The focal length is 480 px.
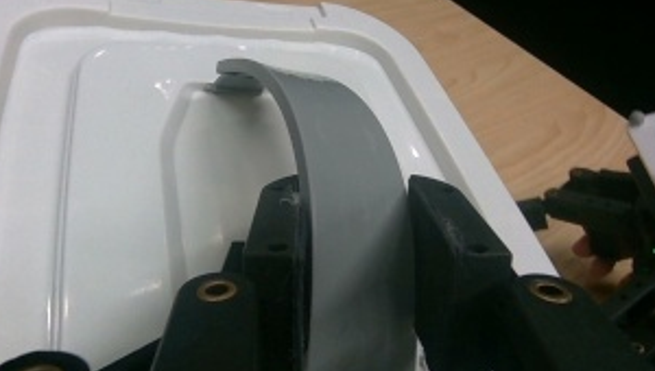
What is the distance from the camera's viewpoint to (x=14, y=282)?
0.094 meters

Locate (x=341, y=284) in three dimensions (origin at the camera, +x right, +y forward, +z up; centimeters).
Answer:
(0.2, 8.1, -1.7)

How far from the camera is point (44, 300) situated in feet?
0.310

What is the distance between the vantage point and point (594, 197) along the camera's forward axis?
0.292 meters

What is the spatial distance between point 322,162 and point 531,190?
35.7 cm

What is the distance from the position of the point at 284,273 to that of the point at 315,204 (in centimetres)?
1.5

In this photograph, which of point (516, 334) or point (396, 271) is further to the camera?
point (396, 271)

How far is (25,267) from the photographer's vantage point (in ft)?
0.317

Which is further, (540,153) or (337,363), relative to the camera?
(540,153)

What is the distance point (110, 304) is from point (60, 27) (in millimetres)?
115

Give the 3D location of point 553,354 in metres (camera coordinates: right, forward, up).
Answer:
(0.027, 0.056, -0.020)

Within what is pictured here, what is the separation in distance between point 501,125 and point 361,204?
405 millimetres

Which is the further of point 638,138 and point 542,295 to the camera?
point 638,138

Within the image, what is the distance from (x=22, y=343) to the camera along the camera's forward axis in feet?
0.289

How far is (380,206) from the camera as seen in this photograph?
0.295 feet

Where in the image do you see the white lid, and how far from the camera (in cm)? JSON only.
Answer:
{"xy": [14, 158], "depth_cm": 11.6}

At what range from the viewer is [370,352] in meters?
0.083

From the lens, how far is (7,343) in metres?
0.087
